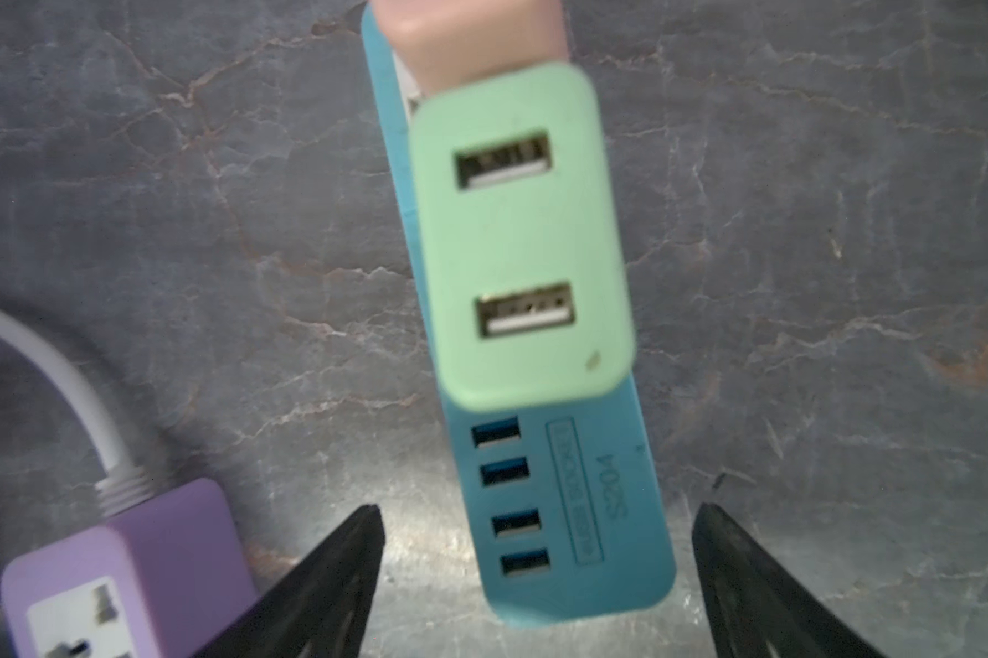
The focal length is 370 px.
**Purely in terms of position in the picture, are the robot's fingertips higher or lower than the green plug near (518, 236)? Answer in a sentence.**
In the picture, the robot's fingertips appear lower than the green plug near (518, 236).

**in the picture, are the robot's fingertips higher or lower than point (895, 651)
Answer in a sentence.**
In the picture, the robot's fingertips appear higher than point (895, 651).

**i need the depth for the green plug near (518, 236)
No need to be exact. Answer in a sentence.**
Along the camera's viewing axis, the green plug near (518, 236) is 5 cm out.

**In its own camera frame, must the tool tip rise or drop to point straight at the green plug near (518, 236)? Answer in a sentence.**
In the gripper's camera frame, the direction toward the green plug near (518, 236) is up.

